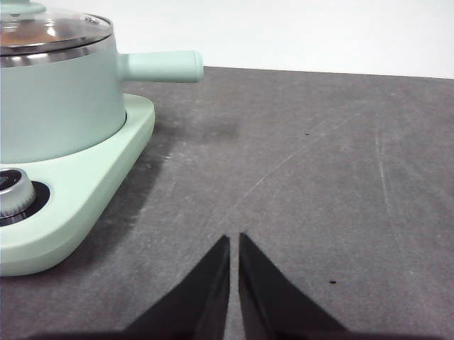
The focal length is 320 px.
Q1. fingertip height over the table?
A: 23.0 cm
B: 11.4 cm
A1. B

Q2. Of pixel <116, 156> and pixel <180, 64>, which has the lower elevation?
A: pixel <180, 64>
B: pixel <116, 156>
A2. B

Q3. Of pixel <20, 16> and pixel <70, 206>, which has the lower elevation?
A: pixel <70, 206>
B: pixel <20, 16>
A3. A

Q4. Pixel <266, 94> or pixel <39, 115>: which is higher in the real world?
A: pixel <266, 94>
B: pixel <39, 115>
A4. B

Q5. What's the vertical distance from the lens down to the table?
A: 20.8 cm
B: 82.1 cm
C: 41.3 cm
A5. A

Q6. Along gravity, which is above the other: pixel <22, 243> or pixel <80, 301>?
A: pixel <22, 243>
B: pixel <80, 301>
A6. A

